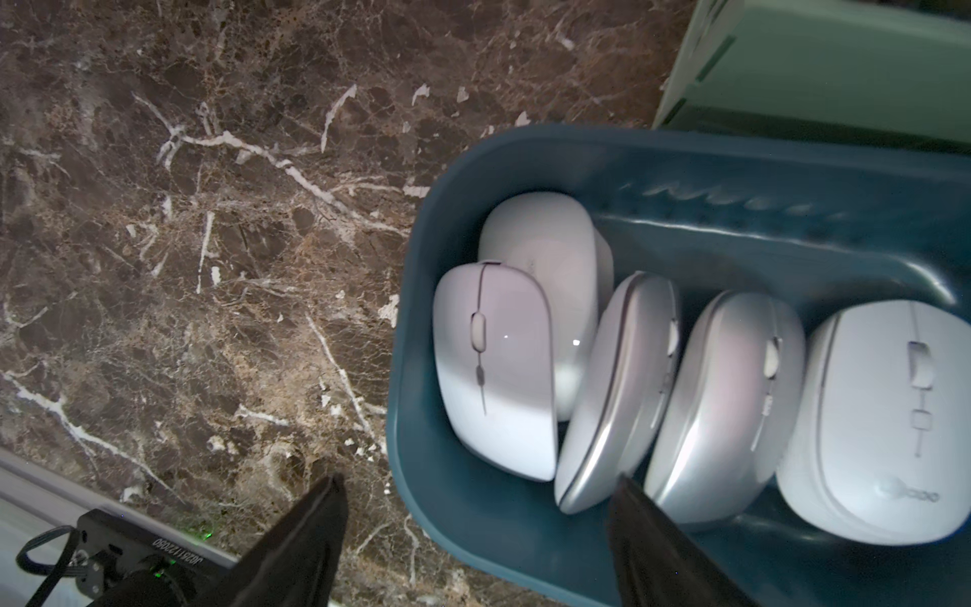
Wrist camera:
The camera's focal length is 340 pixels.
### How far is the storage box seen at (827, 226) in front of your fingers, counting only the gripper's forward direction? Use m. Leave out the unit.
0.083

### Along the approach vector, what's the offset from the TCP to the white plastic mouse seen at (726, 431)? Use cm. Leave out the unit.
3.9

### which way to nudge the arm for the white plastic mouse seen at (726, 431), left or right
right

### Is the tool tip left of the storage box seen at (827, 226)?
Yes.

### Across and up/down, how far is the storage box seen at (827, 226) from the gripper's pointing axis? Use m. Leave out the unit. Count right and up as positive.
0.154, 0.049

